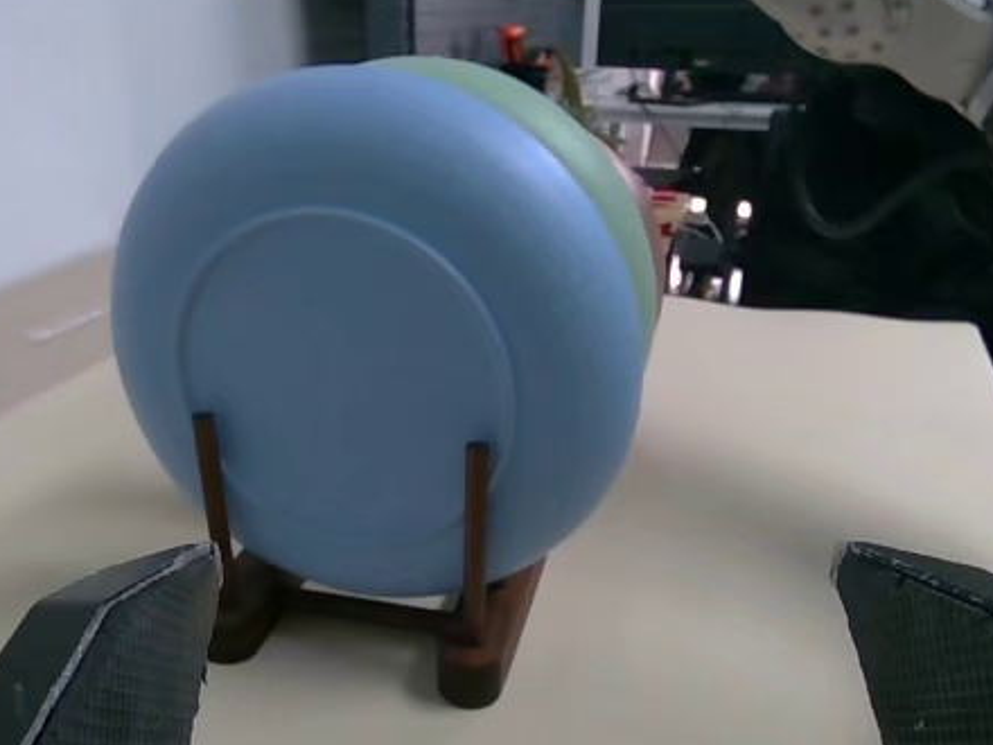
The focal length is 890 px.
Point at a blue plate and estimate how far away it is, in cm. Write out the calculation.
Position in the image: (375, 332)
Edges: (181, 134), (573, 527)
Size in the image = sqrt((573 - 181)^2 + (527 - 134)^2) = 555 px
Real size: about 16.7 cm
Distance from the camera = focal length * real size / size in the image = 890 * 16.7 / 555 = 26.8 cm
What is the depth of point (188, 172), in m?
0.255
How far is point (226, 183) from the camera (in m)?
0.251
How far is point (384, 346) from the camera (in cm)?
26.2
